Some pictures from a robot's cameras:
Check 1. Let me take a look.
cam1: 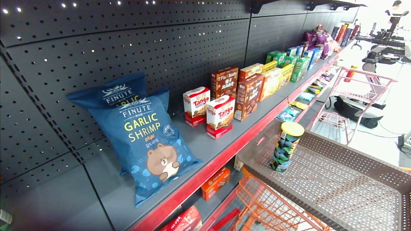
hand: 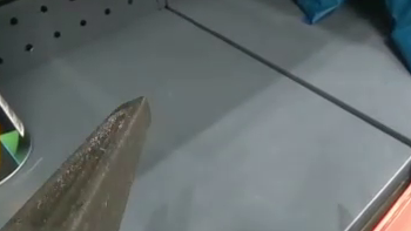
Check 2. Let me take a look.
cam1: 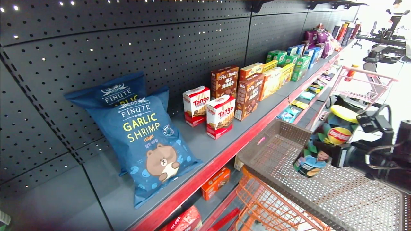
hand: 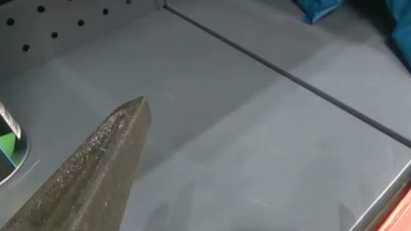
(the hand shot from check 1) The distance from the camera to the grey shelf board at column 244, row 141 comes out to 264 millimetres.
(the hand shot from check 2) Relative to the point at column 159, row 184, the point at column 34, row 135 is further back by 50 millimetres.
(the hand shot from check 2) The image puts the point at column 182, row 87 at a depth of 309 millimetres.
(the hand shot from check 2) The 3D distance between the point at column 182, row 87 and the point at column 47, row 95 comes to 107 millimetres.
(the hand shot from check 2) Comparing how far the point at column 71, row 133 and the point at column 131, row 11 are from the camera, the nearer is the point at column 71, row 133.
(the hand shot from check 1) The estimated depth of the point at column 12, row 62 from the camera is 352 millimetres.
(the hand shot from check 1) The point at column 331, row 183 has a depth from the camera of 230 millimetres.
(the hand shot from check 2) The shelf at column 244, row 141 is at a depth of 262 millimetres.
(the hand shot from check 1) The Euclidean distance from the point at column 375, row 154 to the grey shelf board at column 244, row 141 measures 88 millimetres.
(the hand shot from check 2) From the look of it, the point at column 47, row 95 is 326 millimetres from the camera.
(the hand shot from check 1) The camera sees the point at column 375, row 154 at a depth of 240 millimetres.
